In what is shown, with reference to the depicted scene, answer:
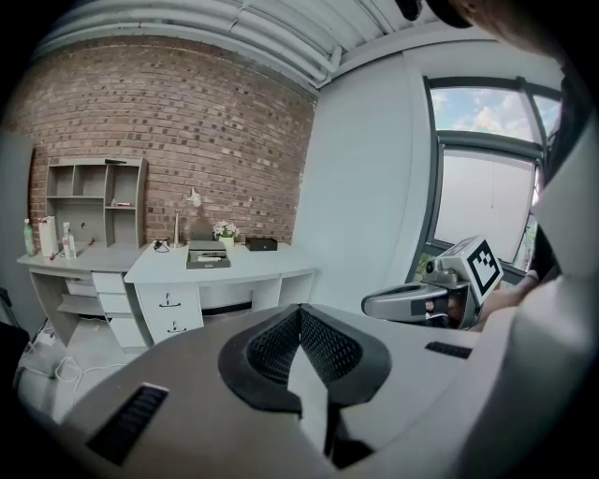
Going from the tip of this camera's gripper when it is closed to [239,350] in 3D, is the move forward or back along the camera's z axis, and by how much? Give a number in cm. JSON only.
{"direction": "back", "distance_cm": 6.3}

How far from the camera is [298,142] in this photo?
1.337m

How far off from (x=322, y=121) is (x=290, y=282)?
171.8 cm

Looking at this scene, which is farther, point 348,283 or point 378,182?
point 348,283

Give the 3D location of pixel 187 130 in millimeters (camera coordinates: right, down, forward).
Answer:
(-826, -805, 751)

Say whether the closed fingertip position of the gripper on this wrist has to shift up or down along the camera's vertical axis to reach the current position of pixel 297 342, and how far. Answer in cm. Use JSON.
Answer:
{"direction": "down", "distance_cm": 2.8}

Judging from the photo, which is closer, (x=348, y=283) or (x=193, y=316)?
(x=193, y=316)

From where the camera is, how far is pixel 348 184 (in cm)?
106.2

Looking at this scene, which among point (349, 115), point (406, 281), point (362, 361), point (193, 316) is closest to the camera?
point (362, 361)

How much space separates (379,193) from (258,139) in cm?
110.1

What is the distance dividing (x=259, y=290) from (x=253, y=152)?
4.052 ft

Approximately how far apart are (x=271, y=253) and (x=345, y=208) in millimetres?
703

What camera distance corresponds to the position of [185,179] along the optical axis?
860 millimetres

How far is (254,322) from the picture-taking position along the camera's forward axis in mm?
73

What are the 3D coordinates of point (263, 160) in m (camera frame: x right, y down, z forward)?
(-0.310, -0.703, 1.186)

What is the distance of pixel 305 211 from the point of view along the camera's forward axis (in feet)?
4.761

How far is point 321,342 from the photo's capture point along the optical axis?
73 mm

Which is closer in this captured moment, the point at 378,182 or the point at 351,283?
the point at 378,182

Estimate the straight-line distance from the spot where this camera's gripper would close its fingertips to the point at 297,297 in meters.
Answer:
1.295

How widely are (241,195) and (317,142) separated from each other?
95.9 centimetres

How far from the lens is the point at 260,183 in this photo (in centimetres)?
123.3

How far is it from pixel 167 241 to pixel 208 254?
0.383 metres

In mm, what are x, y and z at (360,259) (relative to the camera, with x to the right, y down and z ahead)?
(462, 165, 973)

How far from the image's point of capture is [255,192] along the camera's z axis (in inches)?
48.45

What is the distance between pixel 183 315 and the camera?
1.941ft

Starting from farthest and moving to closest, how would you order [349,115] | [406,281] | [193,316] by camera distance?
[349,115] > [406,281] > [193,316]

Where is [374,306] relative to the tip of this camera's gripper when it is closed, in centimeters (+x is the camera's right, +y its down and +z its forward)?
(8.9, 3.4, 4.4)
